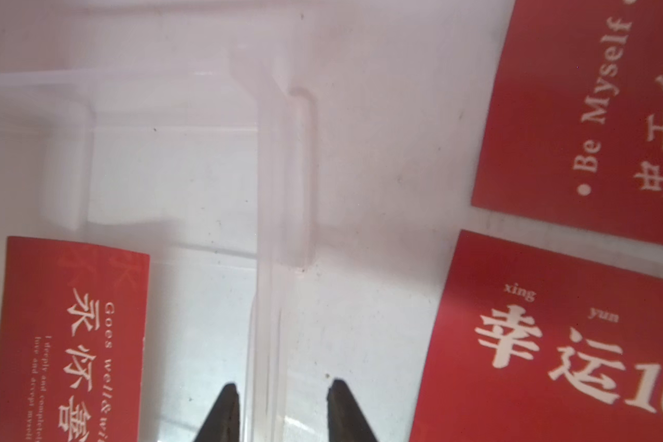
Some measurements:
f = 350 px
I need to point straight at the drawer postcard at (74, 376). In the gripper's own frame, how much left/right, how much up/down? left by 11.0 centimeters / down by 6.6 centimeters
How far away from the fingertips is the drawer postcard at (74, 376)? 14.1 centimeters
